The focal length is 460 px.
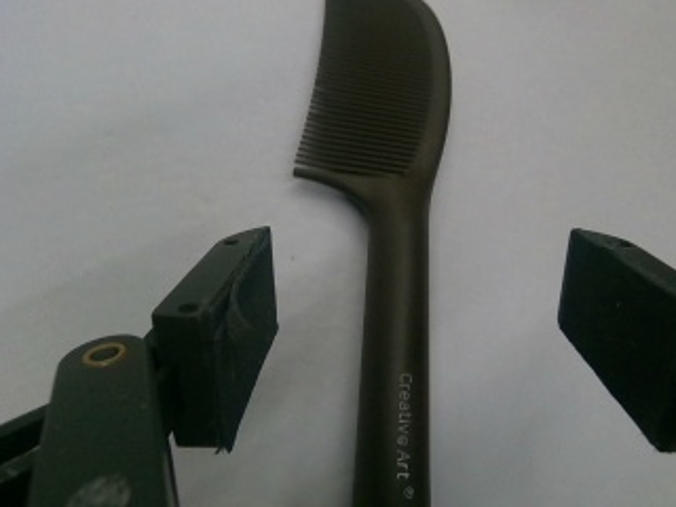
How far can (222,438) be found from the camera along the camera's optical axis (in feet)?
0.240

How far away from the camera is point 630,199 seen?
0.596 ft

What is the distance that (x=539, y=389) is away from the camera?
144mm

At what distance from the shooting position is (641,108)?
20.4 centimetres

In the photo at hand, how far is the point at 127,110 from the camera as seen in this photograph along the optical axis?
0.153 metres

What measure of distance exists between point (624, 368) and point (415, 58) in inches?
5.61

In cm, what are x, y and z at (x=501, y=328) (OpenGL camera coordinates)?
(5.5, -2.5, -14.9)

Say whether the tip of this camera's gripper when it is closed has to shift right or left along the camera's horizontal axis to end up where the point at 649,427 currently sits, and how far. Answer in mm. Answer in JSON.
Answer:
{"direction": "right", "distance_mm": 33}

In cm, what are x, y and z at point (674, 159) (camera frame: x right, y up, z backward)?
(15.3, 4.3, -19.6)

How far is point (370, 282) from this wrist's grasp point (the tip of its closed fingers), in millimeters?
30

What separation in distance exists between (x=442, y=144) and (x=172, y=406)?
13.3 cm

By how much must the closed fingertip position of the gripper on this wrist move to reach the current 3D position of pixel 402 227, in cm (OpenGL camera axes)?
(0.2, 1.0, -3.4)

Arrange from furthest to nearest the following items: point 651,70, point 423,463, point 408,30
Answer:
1. point 651,70
2. point 408,30
3. point 423,463

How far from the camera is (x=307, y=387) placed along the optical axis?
0.428 feet

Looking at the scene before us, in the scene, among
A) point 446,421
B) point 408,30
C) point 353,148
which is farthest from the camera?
point 408,30

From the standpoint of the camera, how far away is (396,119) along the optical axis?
0.165 meters

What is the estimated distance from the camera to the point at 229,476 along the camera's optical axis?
11.9 cm

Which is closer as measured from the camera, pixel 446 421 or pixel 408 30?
pixel 446 421

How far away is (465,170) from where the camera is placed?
0.171 m

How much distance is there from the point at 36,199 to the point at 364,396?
10.8 centimetres

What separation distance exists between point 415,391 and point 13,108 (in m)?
0.145

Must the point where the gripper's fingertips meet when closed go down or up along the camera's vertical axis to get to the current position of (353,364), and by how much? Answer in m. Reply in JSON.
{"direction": "down", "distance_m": 0.031}

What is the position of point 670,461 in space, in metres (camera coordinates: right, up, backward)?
(0.111, -0.070, -0.144)

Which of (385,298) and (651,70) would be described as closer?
(385,298)

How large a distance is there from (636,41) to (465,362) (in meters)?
0.200

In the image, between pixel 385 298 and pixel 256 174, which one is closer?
pixel 385 298

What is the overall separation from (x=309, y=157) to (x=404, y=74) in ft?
0.176
